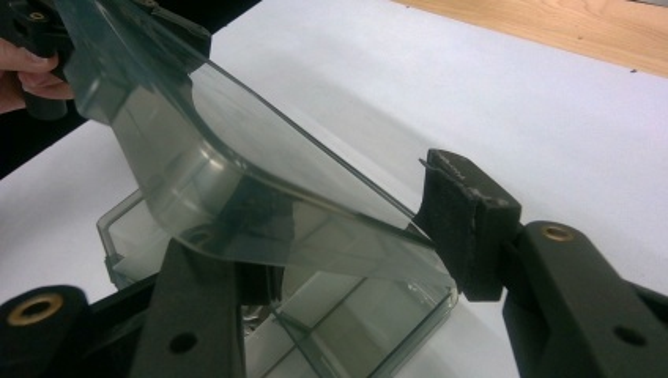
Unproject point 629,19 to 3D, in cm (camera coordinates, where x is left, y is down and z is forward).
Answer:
(-23.9, -13.6, 27.5)

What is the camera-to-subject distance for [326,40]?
0.353m

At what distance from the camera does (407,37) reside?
315mm

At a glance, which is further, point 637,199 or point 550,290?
point 637,199

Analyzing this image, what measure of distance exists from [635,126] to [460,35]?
0.492 feet

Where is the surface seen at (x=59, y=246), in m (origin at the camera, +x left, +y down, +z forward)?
(0.240, 0.050, 0.297)

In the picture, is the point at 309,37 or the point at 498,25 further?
the point at 309,37

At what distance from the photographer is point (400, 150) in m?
0.243

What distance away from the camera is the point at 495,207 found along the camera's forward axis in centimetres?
7.4

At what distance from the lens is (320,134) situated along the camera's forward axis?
277 millimetres

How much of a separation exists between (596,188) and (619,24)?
0.182 metres

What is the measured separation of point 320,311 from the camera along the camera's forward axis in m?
0.185

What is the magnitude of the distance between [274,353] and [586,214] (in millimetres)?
181

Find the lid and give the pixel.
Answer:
(237, 158)

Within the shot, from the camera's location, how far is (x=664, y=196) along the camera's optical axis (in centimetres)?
17.5

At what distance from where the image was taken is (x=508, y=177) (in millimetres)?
207

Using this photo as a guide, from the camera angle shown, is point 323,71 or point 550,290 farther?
point 323,71

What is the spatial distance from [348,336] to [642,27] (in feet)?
1.057
